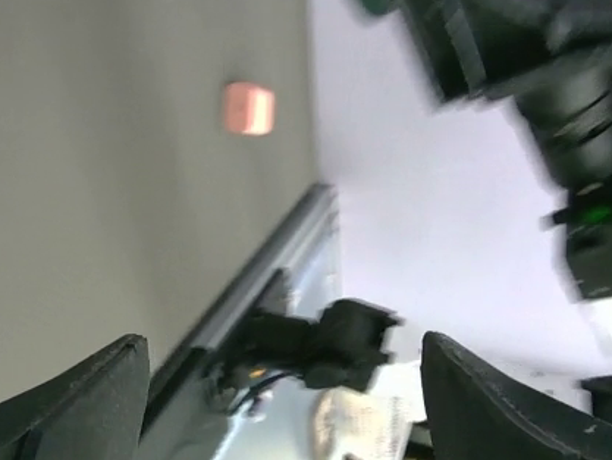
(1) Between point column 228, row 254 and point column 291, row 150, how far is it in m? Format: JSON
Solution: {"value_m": 0.189}
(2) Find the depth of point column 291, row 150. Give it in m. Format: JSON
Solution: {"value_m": 0.697}
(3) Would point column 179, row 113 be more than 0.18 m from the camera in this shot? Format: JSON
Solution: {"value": true}
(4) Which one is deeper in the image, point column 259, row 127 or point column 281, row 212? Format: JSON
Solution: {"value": "point column 281, row 212"}
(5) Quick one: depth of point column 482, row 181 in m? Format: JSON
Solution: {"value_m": 0.775}
